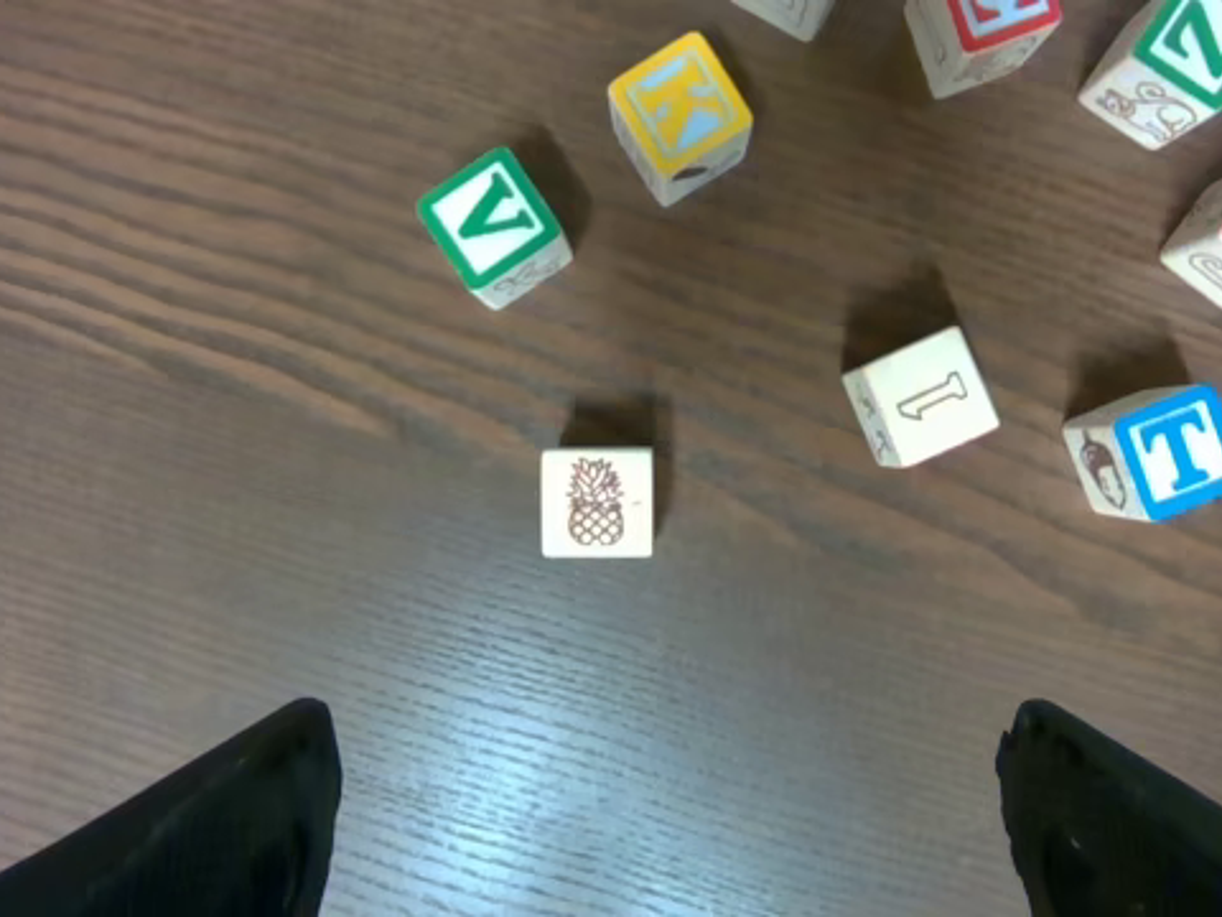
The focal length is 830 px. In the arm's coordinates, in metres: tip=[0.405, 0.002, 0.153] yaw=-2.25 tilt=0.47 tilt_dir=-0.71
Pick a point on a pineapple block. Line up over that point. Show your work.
Pineapple block: at (596, 508)
Going straight down, the gripper lands at: (649, 575)
Offset right in the picture: about -0.015 m
Offset up in the picture: about 0.023 m
Picture right, in the arm's axes = (cos(yaw), sin(yaw)) = (cos(-2.25), sin(-2.25)) = (-0.628, -0.778)
Picture up, in the arm's axes = (-sin(yaw), cos(yaw)) = (0.778, -0.628)
Move = offset right * picture right + offset up * picture up = -0.015 * (-0.628, -0.778) + 0.023 * (0.778, -0.628) = (0.027, -0.003) m
Target = tip + move = (0.405, 0.002) + (0.027, -0.003) = (0.432, -0.001) m
Distance to move = sqrt(0.027^2 + (-0.003)^2) = 0.027 m
Lined up already (within 0.02 m)? 0.027 >= 0.02, so no
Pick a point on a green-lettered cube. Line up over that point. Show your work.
Green-lettered cube: at (490, 220)
Going straight down, the gripper lands at: (649, 575)
Offset right in the picture: about -0.045 m
Offset up in the picture: about 0.100 m
Picture right, in the arm's axes = (cos(yaw), sin(yaw)) = (cos(-2.25), sin(-2.25)) = (-0.628, -0.778)
Picture up, in the arm's axes = (-sin(yaw), cos(yaw)) = (0.778, -0.628)
Move = offset right * picture right + offset up * picture up = -0.045 * (-0.628, -0.778) + 0.100 * (0.778, -0.628) = (0.106, -0.028) m
Target = tip + move = (0.405, 0.002) + (0.106, -0.028) = (0.511, -0.026) m
Distance to move = sqrt(0.106^2 + (-0.028)^2) = 0.110 m
Lined up already (within 0.02 m)? 0.110 >= 0.02, so no
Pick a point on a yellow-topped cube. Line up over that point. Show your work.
Yellow-topped cube: at (683, 118)
Going straight down, the gripper lands at: (649, 575)
Offset right in the picture: about 0.008 m
Offset up in the picture: about 0.129 m
Picture right, in the arm's axes = (cos(yaw), sin(yaw)) = (cos(-2.25), sin(-2.25)) = (-0.628, -0.778)
Picture up, in the arm's axes = (-sin(yaw), cos(yaw)) = (0.778, -0.628)
Move = offset right * picture right + offset up * picture up = 0.008 * (-0.628, -0.778) + 0.129 * (0.778, -0.628) = (0.095, -0.087) m
Target = tip + move = (0.405, 0.002) + (0.095, -0.087) = (0.500, -0.085) m
Distance to move = sqrt(0.095^2 + (-0.087)^2) = 0.129 m
Lined up already (within 0.02 m)? 0.129 >= 0.02, so no
